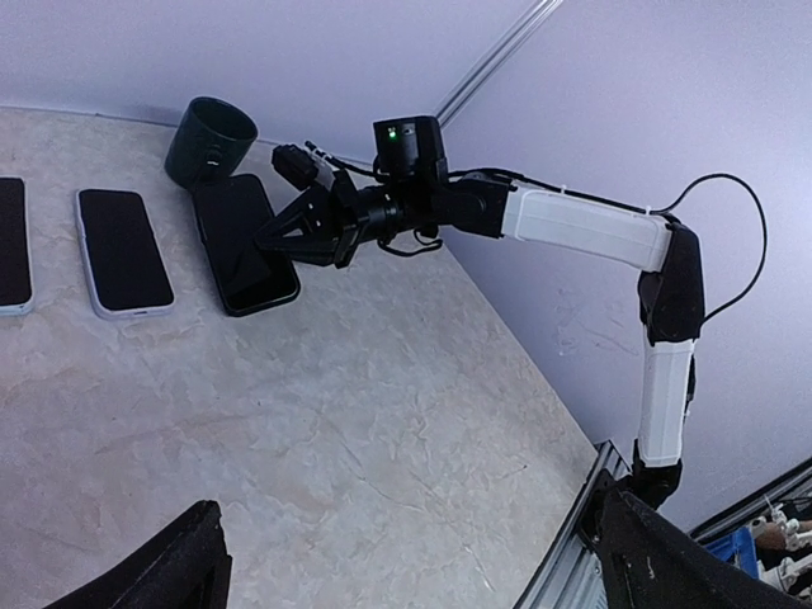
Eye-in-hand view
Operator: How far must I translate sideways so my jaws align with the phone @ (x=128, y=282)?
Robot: 23.1 centimetres to the left
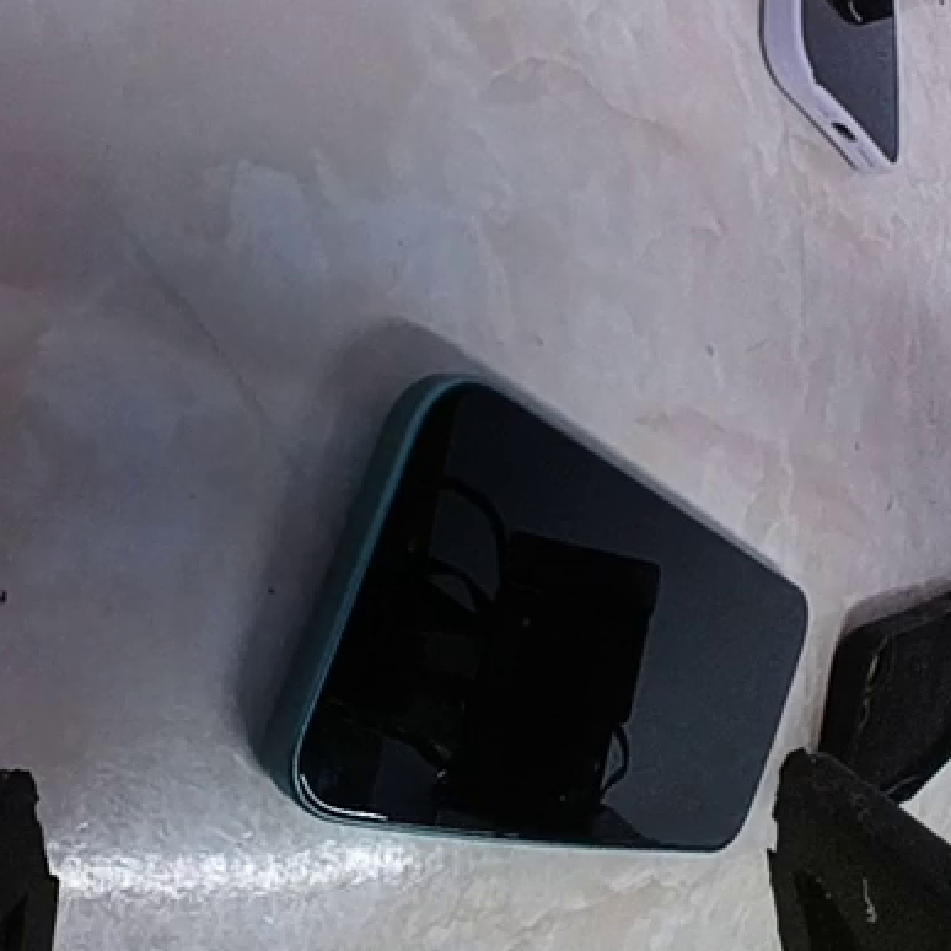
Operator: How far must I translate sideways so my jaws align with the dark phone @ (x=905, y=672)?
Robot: 17.7 centimetres to the right
